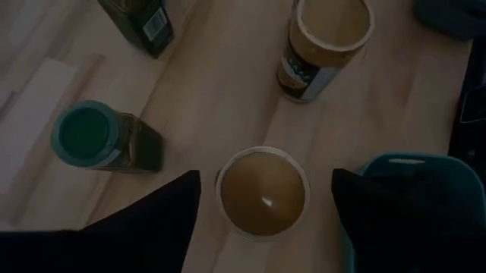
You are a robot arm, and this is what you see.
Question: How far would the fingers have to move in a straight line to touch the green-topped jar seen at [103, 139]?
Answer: I estimate 11.6 centimeters.

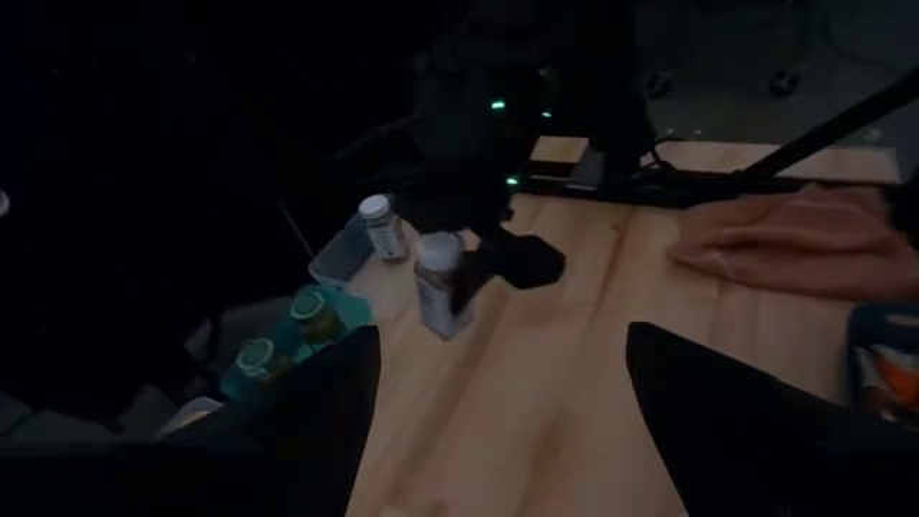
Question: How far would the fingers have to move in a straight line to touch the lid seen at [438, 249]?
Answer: I estimate 29.5 centimeters.

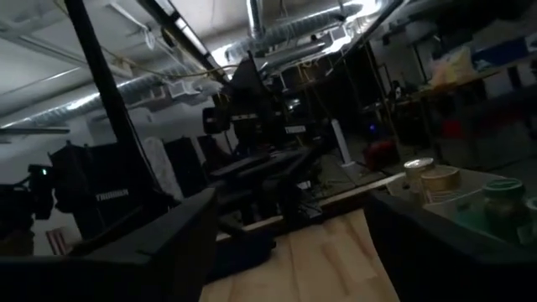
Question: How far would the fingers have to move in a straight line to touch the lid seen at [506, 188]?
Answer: I estimate 40.2 centimeters.

